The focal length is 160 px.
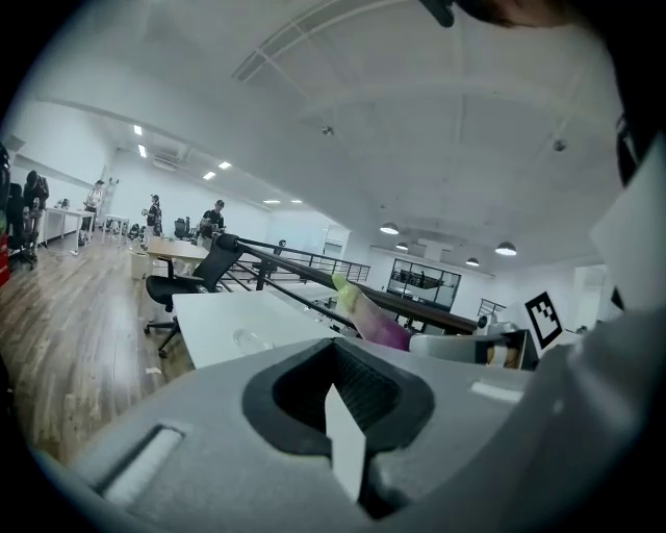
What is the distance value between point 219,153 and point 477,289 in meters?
8.962

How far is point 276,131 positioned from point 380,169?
7.943ft

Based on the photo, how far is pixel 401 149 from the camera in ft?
8.333

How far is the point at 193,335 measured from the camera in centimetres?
39.6

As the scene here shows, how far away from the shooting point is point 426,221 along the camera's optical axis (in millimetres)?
5181

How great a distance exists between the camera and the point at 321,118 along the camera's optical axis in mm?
2156

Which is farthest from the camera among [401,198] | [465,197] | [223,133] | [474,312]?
[474,312]

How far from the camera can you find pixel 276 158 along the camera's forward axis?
2.318 m

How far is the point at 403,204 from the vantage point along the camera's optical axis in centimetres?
460.3

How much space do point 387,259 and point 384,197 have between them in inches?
140.33

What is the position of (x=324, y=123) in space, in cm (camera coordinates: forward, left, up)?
(226.7, 16.8, 255.0)

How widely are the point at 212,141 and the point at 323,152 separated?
2.162m

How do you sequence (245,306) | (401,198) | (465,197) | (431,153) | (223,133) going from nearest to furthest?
(245,306) < (223,133) < (431,153) < (465,197) < (401,198)

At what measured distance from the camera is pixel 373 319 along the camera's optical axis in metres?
0.155

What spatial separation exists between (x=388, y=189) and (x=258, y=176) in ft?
11.156

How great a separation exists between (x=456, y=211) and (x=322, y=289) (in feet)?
15.474

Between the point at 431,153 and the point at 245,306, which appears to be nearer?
the point at 245,306

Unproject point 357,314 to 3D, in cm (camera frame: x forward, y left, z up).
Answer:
(16.3, -2.6, -5.4)

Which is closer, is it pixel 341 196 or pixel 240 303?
pixel 240 303

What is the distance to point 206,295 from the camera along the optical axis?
26.56 inches

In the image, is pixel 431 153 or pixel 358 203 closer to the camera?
pixel 431 153

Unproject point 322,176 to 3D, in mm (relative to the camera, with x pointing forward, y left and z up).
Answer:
(3262, 257, 1989)

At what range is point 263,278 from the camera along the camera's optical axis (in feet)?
4.123
